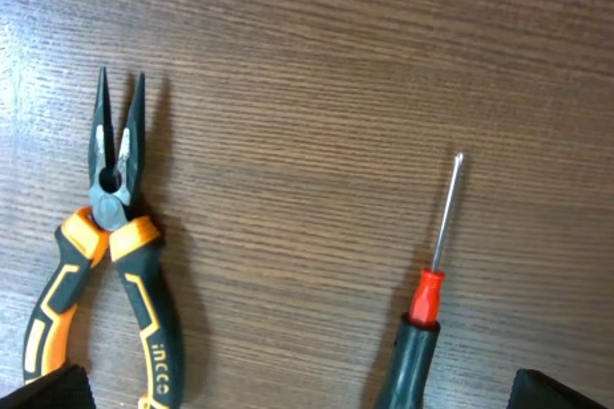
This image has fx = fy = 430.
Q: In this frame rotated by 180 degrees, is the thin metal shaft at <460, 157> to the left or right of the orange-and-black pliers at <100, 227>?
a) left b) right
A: a)
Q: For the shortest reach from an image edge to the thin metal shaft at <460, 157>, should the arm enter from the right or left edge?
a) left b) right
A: b)
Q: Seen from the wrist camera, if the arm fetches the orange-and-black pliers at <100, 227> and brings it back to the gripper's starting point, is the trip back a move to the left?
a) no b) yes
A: a)
